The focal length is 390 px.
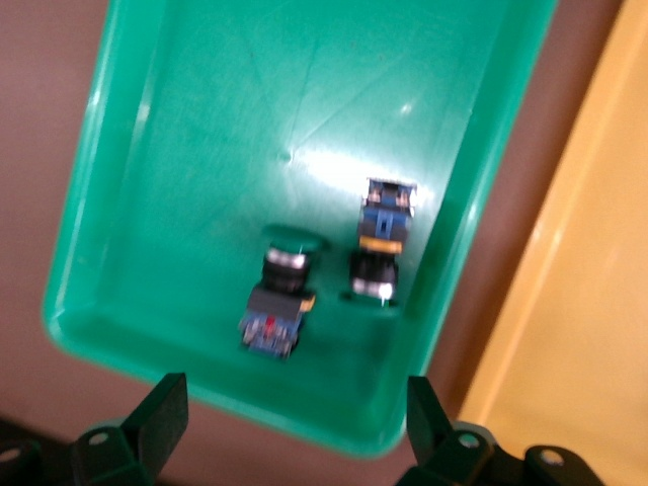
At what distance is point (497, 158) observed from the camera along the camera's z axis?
0.729ft

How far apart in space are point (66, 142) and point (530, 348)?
13.54 inches

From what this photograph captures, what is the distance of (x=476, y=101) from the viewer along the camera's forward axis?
240 mm

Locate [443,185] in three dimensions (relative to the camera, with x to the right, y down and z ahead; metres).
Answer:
(0.074, -0.037, 0.248)

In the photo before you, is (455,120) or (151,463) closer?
(151,463)

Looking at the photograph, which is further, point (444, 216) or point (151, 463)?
point (444, 216)

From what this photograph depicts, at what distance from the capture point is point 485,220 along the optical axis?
24.6 cm

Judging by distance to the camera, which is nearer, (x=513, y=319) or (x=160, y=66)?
(x=513, y=319)

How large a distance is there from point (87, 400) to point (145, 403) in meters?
0.21

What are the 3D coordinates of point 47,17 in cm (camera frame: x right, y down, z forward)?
(-19.1, -15.5, 26.6)

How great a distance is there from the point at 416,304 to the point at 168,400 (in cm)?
16.3

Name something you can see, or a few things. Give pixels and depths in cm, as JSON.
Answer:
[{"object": "green tray", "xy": [204, 122], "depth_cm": 26.1}, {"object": "yellow tray", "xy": [598, 303], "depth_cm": 24.3}]

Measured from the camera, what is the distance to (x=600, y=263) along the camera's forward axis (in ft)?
0.79

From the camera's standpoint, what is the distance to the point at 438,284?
0.24 m

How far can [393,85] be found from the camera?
0.24 m

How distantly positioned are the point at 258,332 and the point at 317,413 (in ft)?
0.23

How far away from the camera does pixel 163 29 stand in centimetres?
25.8

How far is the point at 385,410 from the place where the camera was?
253 mm
